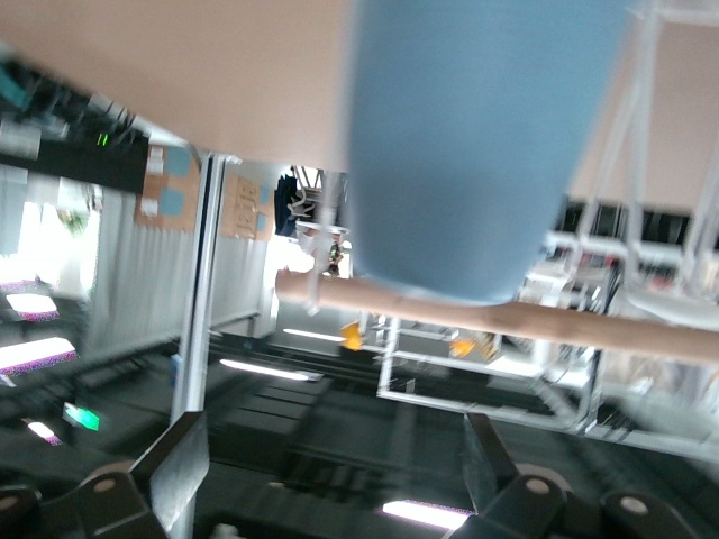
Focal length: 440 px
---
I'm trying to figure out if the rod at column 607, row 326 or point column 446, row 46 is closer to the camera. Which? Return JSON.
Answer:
{"estimate": "point column 446, row 46"}
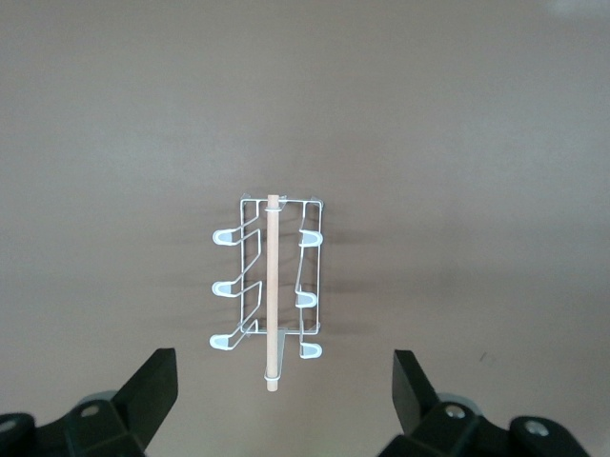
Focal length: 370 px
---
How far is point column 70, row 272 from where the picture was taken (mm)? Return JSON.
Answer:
{"estimate_mm": 631}
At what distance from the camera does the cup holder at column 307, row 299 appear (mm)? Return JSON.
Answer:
{"estimate_mm": 478}
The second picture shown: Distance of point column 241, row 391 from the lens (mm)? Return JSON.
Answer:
{"estimate_mm": 663}
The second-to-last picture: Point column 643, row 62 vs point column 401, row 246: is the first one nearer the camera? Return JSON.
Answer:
{"estimate": false}
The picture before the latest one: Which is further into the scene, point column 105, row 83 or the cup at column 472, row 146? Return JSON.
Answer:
{"estimate": "point column 105, row 83"}
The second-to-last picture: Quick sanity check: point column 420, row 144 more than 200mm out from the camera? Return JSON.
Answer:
{"estimate": false}
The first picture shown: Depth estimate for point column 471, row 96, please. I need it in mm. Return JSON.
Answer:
{"estimate_mm": 105}
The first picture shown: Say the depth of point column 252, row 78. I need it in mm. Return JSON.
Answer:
{"estimate_mm": 432}
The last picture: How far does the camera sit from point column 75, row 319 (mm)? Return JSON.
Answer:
{"estimate_mm": 642}
